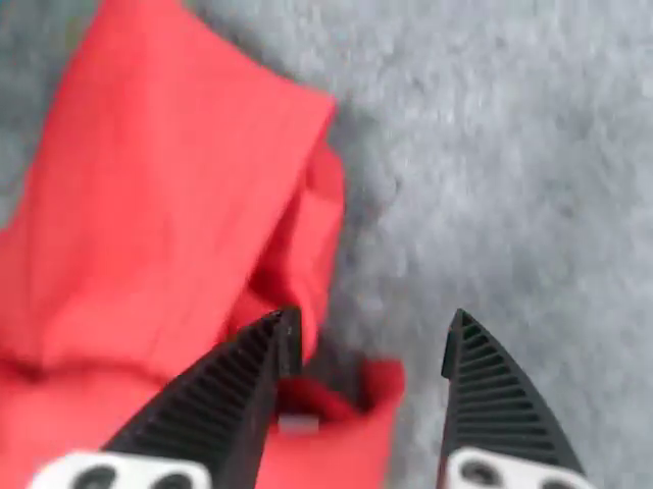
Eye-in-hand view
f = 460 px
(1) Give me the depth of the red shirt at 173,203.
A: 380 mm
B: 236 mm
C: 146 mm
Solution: C
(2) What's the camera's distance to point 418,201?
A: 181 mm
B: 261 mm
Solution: A
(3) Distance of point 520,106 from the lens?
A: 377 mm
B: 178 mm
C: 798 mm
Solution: B
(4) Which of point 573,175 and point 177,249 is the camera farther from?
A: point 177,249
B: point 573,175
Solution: B
